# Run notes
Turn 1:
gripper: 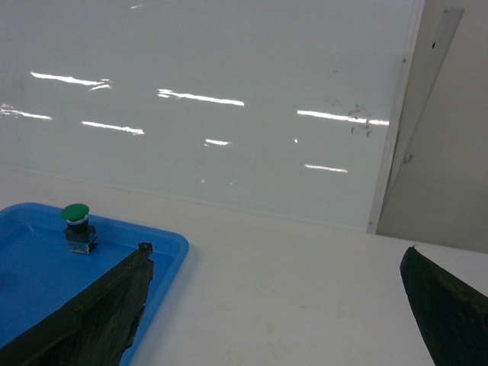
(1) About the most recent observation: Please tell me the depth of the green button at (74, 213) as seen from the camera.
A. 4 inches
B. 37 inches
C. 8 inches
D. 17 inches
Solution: D
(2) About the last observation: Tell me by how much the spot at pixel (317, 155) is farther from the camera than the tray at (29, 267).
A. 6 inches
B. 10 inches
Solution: A
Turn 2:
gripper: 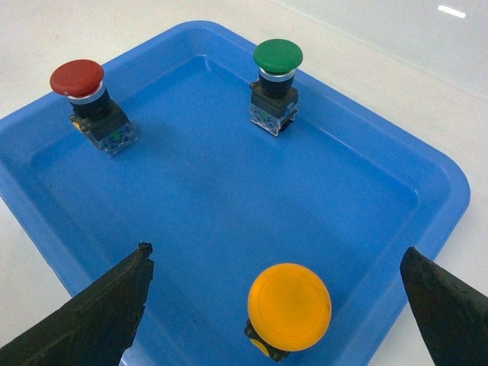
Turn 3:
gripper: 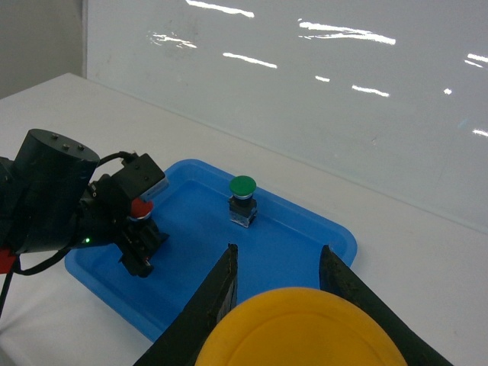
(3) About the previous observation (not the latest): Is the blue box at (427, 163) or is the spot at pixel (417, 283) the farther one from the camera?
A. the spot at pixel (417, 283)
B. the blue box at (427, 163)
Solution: B
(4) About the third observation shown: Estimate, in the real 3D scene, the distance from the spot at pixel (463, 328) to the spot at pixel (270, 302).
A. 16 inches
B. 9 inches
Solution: A
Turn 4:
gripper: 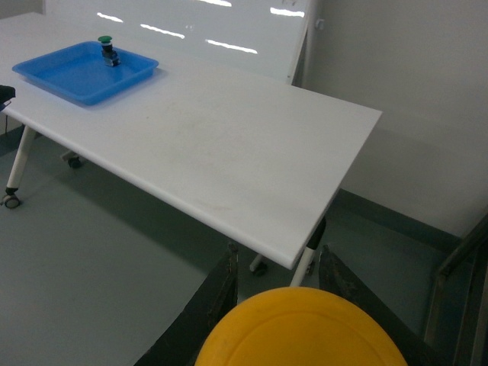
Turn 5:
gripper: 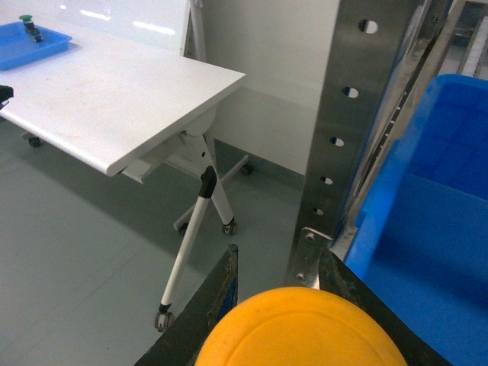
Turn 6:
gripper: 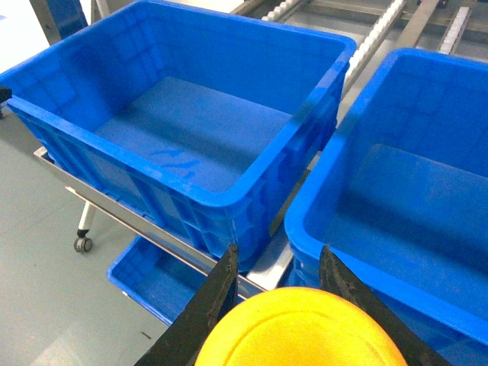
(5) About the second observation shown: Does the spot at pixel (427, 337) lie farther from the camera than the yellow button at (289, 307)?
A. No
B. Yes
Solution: A
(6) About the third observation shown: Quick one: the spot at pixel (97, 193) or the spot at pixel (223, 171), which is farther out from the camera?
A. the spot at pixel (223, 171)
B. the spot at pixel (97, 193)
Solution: A
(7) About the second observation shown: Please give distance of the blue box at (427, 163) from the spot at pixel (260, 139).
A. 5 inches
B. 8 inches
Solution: A
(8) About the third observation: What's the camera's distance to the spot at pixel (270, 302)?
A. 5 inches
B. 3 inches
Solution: B
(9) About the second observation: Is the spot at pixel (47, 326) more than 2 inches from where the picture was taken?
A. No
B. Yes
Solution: B
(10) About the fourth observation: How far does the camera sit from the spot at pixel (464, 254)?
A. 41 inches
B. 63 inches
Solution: A
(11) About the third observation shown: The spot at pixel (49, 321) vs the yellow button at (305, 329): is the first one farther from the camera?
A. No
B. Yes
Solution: B
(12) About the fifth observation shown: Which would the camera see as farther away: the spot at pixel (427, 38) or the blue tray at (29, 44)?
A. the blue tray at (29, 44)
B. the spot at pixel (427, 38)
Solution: A
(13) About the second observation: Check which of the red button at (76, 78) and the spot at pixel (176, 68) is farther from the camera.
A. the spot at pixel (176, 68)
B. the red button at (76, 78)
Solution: A
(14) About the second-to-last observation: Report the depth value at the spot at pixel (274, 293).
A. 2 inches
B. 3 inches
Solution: B
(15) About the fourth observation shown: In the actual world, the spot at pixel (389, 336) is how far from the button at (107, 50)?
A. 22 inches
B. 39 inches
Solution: B
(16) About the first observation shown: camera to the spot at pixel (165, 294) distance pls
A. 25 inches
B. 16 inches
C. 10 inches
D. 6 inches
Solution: B
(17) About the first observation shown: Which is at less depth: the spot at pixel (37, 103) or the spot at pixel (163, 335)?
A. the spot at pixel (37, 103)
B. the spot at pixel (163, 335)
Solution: B
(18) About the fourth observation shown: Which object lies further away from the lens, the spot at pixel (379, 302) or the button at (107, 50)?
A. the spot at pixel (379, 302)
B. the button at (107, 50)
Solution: B
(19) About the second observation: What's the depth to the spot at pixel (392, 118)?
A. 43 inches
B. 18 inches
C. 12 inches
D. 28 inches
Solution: C
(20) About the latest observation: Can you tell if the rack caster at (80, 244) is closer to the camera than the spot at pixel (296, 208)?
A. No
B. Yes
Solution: A
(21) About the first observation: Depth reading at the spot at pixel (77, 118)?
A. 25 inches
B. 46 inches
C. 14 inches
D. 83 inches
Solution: A
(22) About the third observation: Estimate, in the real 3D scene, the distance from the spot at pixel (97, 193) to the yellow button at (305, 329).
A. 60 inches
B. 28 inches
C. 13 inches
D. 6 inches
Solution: C
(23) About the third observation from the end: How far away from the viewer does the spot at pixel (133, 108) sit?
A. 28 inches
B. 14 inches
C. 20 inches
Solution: A
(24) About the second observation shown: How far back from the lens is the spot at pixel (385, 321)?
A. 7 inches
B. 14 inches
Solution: A
